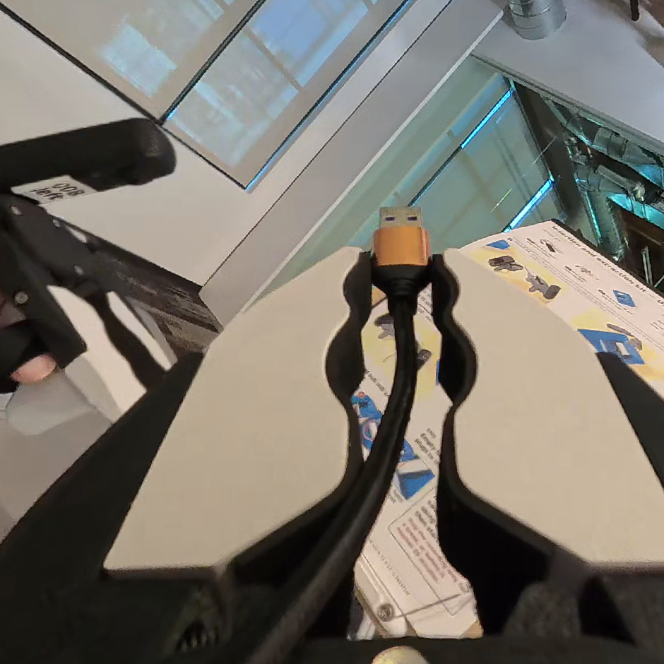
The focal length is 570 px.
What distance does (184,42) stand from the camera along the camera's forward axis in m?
2.977

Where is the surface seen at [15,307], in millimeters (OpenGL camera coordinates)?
(-145, 15, -291)

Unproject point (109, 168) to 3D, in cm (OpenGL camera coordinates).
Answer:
(-11.6, 9.1, -32.0)

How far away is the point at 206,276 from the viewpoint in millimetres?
3945

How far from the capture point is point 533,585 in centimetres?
6.6

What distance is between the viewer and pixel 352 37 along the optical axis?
3.445 m

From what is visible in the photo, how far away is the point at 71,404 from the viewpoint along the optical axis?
0.996 ft

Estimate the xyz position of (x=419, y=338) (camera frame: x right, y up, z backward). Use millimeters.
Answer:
(92, -2, -565)

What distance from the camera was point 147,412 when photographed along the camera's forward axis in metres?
0.090

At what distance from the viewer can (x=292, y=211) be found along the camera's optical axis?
3744 millimetres

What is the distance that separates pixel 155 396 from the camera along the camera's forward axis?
0.093 metres

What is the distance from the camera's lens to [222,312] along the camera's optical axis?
3.815m
